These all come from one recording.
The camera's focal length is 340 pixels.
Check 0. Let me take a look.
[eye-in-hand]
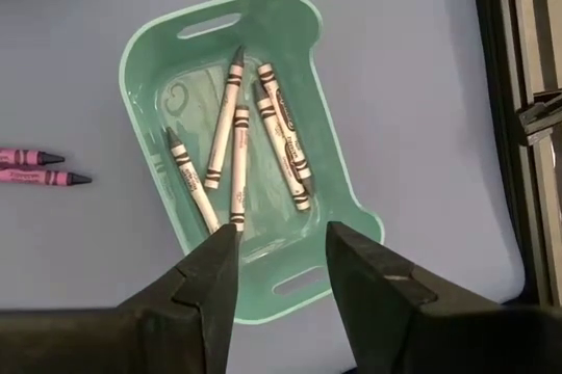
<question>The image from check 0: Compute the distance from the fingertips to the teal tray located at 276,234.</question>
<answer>5.0 in</answer>
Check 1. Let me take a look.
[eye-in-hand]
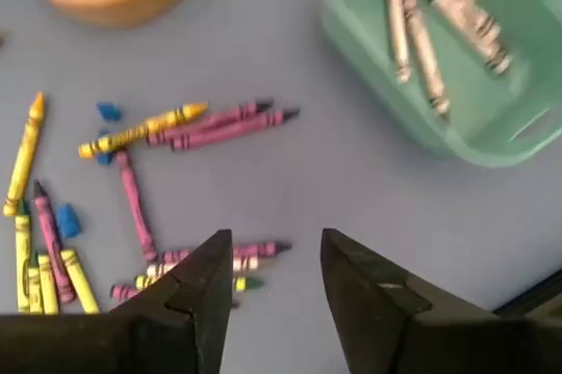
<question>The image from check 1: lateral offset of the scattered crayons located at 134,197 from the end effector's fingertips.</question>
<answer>left 3.6 in</answer>
